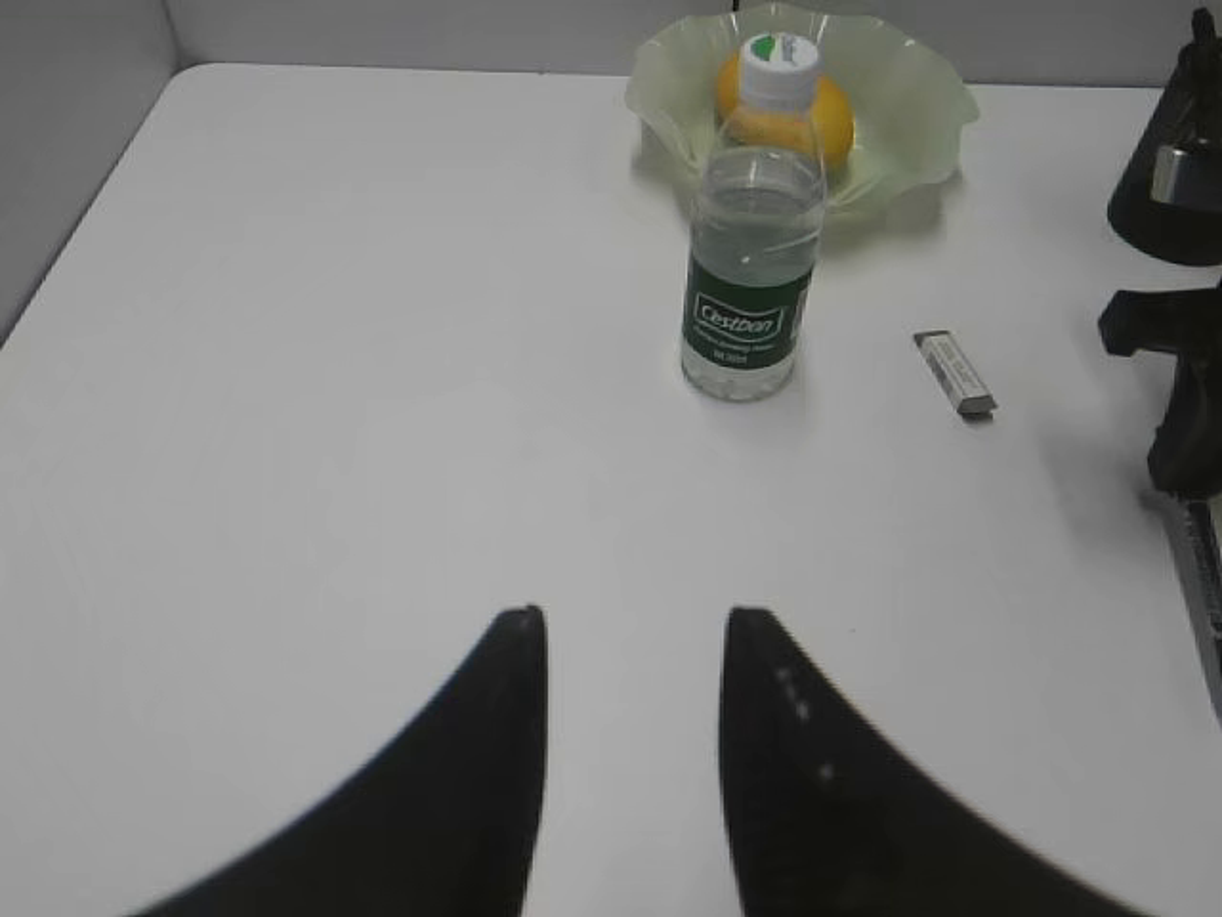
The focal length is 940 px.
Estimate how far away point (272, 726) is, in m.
0.358
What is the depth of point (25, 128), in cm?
50.3
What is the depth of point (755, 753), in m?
0.096
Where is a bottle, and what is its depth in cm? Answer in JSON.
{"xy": [760, 199], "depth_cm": 39.3}
